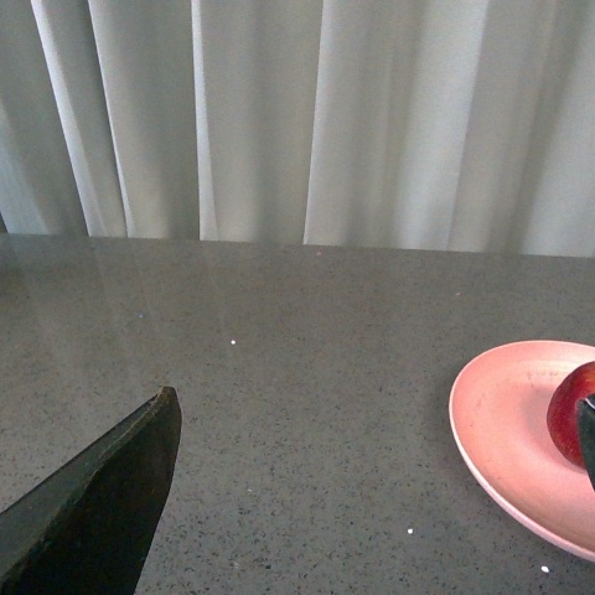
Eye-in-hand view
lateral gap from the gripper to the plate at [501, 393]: Right by 15.0 cm
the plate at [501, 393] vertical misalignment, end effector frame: Down by 22.8 cm
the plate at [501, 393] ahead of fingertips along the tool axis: 27.5 cm
